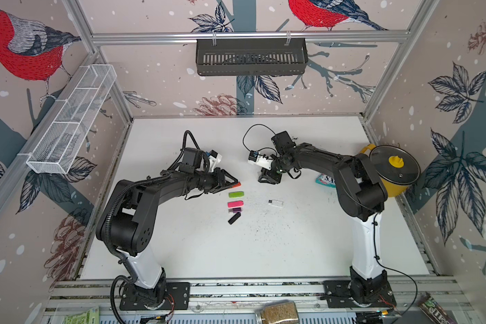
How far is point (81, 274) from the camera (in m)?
0.794
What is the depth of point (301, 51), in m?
0.947
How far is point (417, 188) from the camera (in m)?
0.925
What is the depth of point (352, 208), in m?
0.564
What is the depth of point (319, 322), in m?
0.708
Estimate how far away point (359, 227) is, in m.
0.590
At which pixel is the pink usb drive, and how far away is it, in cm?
(230, 204), 93.9 cm
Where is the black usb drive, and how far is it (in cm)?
(233, 219), 90.0 cm
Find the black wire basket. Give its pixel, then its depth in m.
(214, 56), 0.960 m
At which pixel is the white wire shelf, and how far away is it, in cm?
(53, 157), 70.0 cm
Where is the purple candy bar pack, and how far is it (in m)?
(427, 303), 0.719 m
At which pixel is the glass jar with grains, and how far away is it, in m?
(277, 315), 0.676 m
